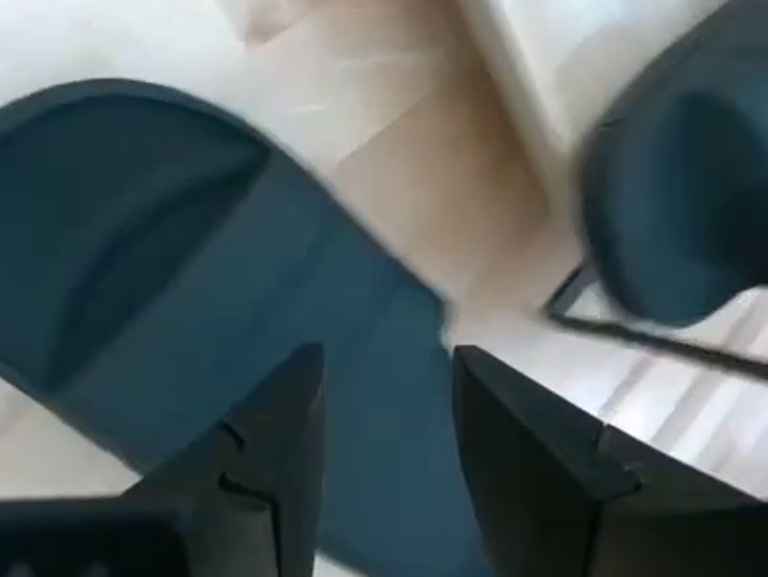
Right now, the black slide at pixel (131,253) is 9 centimeters from the gripper tips.
